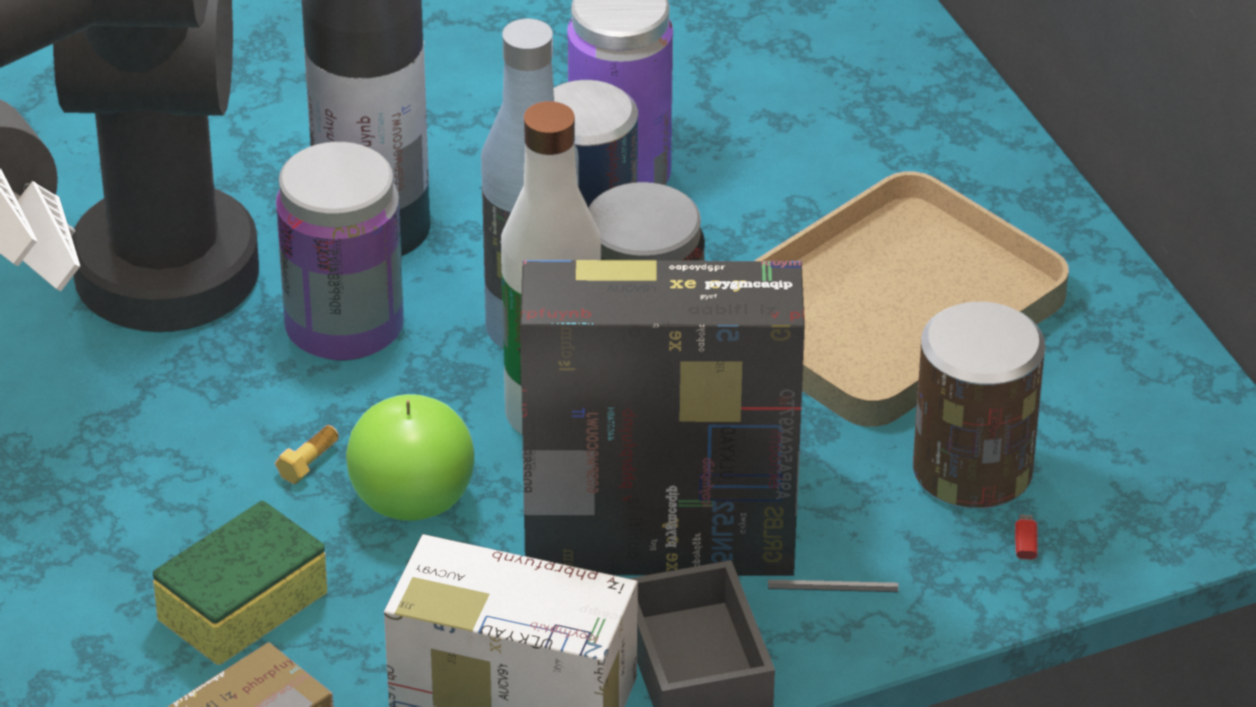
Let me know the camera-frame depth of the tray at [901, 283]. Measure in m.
2.57 m.
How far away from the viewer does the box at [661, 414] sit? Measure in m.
2.29 m.
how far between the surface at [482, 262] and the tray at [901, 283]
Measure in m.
0.27 m.
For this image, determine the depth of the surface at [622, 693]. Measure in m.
2.28 m.
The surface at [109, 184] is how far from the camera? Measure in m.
2.50 m.
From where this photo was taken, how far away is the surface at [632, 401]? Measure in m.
2.28 m.
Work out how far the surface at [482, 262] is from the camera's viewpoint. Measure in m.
2.59 m.
